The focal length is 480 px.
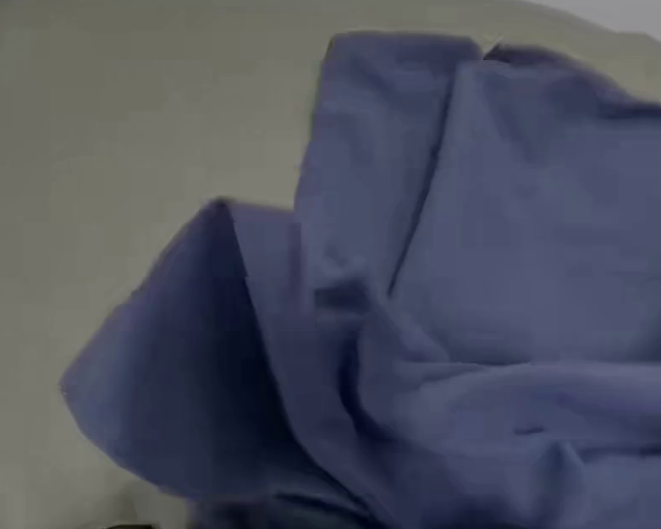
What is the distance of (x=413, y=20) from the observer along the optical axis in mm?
470

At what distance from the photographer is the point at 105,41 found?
37.7cm

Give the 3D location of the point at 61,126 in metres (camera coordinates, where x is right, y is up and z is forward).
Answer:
(-0.156, 0.085, 0.248)

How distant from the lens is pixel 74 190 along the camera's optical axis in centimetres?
20.0

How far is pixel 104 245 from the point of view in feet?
0.57

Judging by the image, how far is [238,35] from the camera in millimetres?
382

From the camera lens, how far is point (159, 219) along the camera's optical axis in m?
0.19

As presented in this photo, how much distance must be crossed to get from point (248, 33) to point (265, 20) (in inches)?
2.04

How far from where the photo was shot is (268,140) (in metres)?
0.24

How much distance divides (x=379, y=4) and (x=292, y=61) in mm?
268

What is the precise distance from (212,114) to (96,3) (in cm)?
44.2

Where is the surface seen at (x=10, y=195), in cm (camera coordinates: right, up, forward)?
(-15.2, 3.8, 19.7)

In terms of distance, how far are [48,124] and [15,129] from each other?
0.03 m

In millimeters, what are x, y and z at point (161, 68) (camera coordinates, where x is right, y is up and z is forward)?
(-119, 144, 317)

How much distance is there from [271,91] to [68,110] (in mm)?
128

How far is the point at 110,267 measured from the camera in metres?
0.17

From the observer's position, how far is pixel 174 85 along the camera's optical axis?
290mm

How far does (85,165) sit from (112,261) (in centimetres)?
7.9
